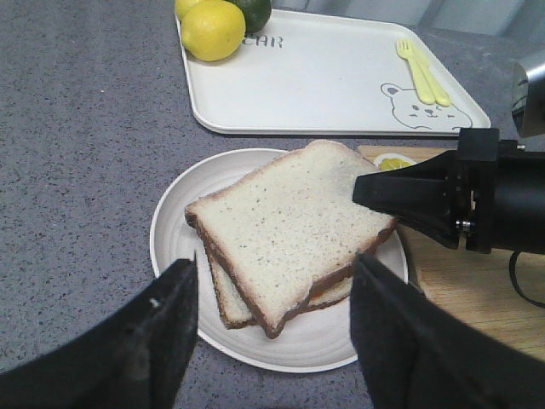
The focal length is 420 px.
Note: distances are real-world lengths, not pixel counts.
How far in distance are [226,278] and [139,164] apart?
0.143 metres

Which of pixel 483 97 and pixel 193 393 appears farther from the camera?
pixel 483 97

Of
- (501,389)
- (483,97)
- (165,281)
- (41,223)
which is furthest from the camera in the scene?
(483,97)

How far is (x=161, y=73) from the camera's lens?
471mm

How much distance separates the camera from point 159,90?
44.9cm

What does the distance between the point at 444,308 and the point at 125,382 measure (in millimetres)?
305

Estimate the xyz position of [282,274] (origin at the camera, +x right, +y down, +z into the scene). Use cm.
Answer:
(0.6, 6.0, 27.9)

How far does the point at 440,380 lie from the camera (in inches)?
2.73

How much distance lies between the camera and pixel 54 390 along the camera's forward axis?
62mm

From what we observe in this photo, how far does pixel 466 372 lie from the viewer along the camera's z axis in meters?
0.063

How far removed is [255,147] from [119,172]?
0.438 ft

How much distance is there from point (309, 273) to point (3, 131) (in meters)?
0.291

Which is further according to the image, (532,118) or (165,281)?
(532,118)

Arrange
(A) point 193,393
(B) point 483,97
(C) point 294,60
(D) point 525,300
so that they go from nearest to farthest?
(A) point 193,393
(D) point 525,300
(C) point 294,60
(B) point 483,97

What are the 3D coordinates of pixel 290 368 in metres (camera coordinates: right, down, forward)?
(0.011, 0.116, 0.267)

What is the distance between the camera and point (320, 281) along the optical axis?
282mm

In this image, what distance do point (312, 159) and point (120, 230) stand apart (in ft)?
0.526

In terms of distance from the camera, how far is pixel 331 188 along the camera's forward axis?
324 mm

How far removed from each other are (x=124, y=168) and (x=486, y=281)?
1.062 feet

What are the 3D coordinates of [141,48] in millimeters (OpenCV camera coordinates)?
(-155, -162, 496)

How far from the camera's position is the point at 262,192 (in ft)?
1.028

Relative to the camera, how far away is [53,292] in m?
0.281

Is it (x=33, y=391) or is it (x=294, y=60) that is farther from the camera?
(x=294, y=60)
